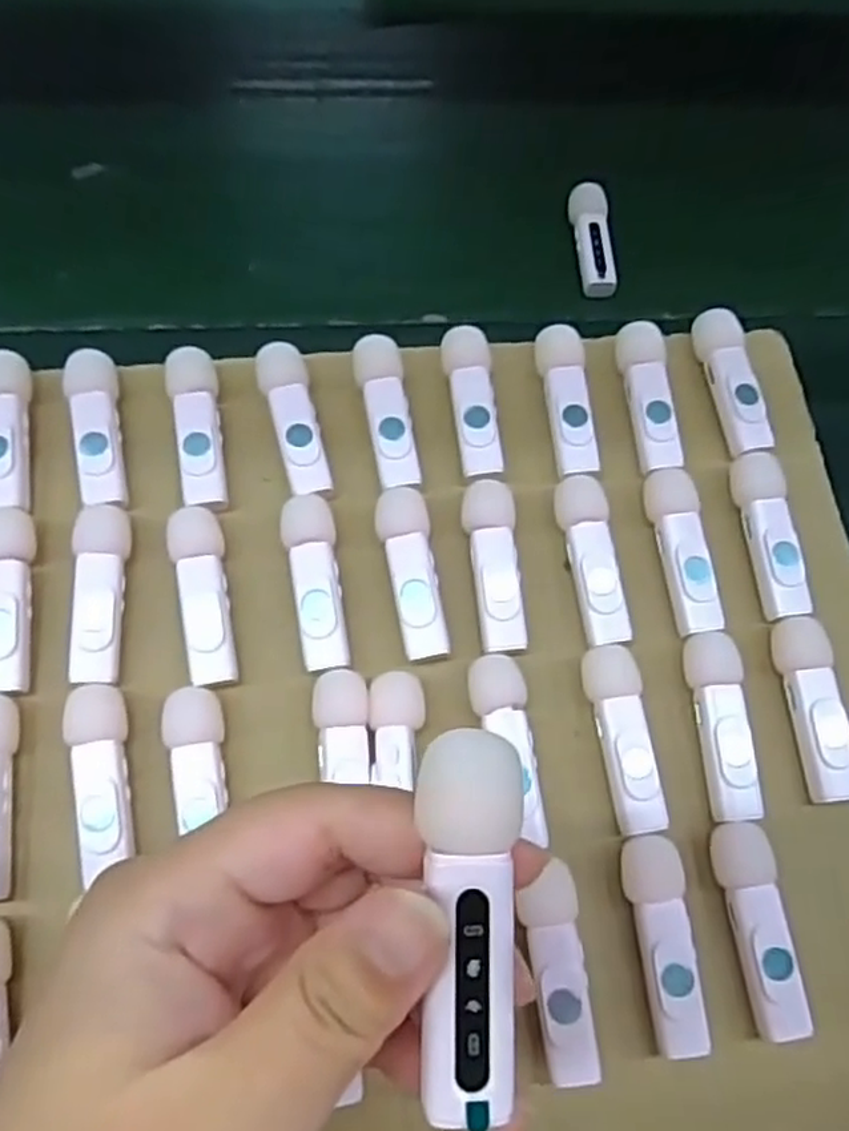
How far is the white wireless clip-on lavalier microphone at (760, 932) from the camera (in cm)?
27.5
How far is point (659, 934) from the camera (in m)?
0.265
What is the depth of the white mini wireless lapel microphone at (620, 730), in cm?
29.5
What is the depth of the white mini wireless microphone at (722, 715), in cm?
29.7
